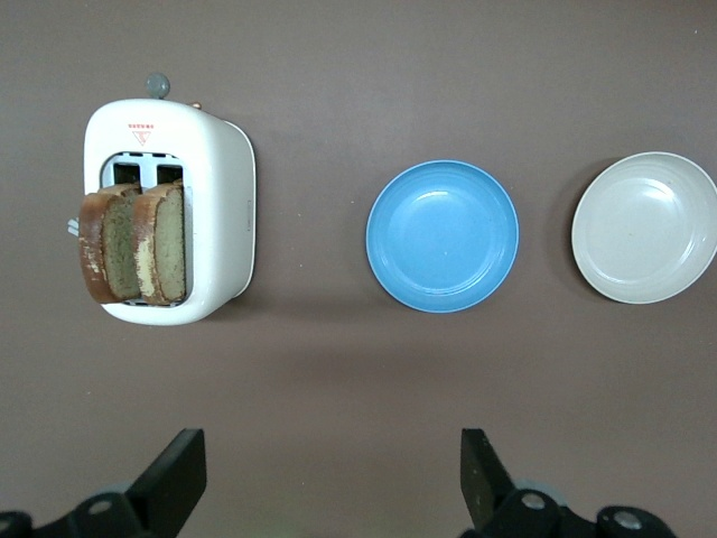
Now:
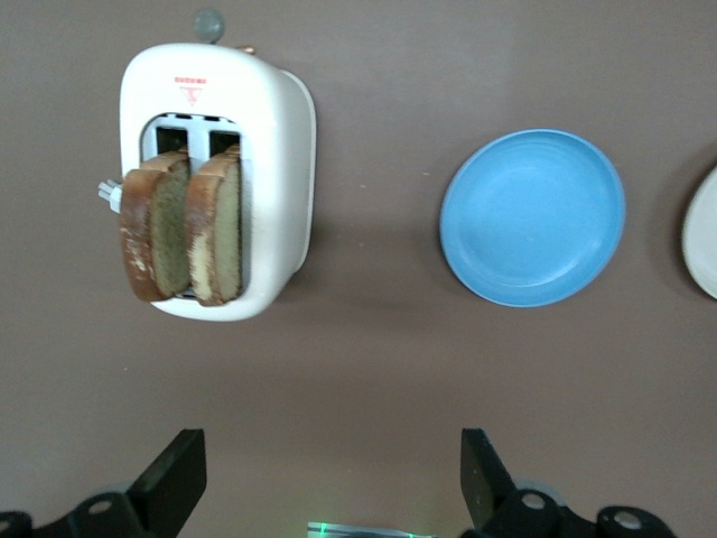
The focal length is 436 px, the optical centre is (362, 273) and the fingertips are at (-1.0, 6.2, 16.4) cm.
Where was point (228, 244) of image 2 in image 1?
[172, 254]
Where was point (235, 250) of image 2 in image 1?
[179, 260]
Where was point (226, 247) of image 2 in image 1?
[170, 256]
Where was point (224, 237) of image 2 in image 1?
[167, 247]
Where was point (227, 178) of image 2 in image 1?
[169, 199]
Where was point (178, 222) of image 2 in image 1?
[129, 237]
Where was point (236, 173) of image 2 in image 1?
[179, 197]
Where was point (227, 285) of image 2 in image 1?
[171, 287]
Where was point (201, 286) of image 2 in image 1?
[145, 283]
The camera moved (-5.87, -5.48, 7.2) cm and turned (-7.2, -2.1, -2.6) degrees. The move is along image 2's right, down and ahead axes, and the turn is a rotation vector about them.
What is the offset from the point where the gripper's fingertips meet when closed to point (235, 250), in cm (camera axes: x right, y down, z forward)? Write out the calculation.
Same point in image 1: (179, 260)
Lens distortion: small
Corrected for the turn = (179, 260) rotated by (7.2, 2.1, 2.6) degrees = (197, 197)
Parallax in y = 197 - 250 = -53 px
Pixels from centre = 197 - 273 = -76 px
Depth = (focal length * move down - pixels from centre * move ahead) / parallax = (436 * (-5.48) - (-76) * 7.2) / (-53) = (-2389.28 - (-547.2)) / (-53) = -1842.08 / (-53) = 34.8 cm
Right of the camera = (x - centre x) * depth / focal length = (235 - 362) * 34.8 / 436 = -10.1 cm
Down from the camera = (y - centre y) * depth / focal length = (250 - 273) * 34.8 / 436 = -1.8 cm
Offset = (right, down, depth) - fingertips = (-10.1, -1.8, 34.8) - (-1.0, 6.2, 16.4) = (-9.1, -8.0, 18.4) cm
Between the fingers? no
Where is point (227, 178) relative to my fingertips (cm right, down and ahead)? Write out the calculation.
Same point in image 1: (169, 199)
Lens distortion: small
Corrected for the turn = (169, 199) rotated by (7.2, 2.1, 2.6) degrees = (187, 134)
Parallax in y = 134 - 178 = -44 px
Pixels from centre = 134 - 273 = -139 px
Depth = (focal length * move down - pixels from centre * move ahead) / parallax = (436 * (-5.48) - (-139) * 7.2) / (-44) = (-2389.28 - (-1000.8)) / (-44) = -1388.48 / (-44) = 31.6 cm
Right of the camera = (x - centre x) * depth / focal length = (227 - 362) * 31.6 / 436 = -9.8 cm
Down from the camera = (y - centre y) * depth / focal length = (178 - 273) * 31.6 / 436 = -6.9 cm
Offset = (right, down, depth) - fingertips = (-9.8, -6.9, 31.6) - (-1.0, 6.2, 16.4) = (-8.8, -13.1, 15.2) cm
Between the fingers? no
